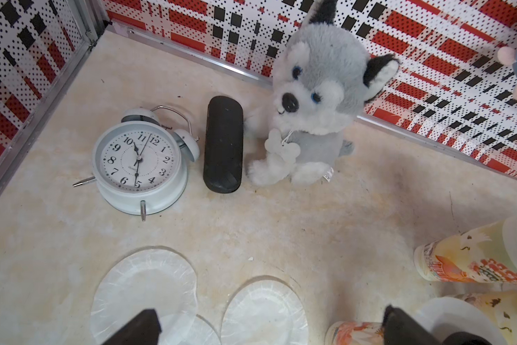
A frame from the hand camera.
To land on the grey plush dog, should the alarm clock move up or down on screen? up
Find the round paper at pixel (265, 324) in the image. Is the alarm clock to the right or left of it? left
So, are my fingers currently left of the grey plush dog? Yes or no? yes
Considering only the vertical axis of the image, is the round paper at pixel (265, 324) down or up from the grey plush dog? down
